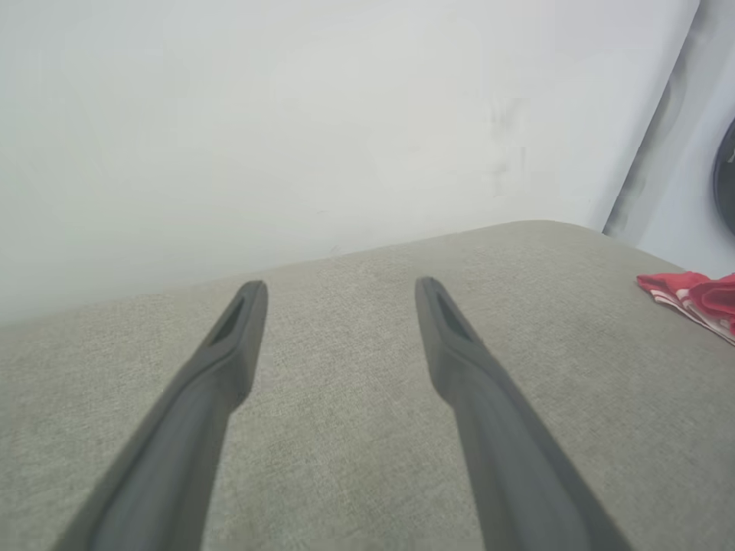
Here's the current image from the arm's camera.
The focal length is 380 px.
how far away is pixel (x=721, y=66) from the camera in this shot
766 millimeters
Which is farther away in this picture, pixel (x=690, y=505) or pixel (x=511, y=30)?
Pixel (x=511, y=30)
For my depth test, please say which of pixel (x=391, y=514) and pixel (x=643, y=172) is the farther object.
Pixel (x=643, y=172)
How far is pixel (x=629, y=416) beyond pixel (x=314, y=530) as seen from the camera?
72 millimeters
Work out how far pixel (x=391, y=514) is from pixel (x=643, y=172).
1122 millimeters
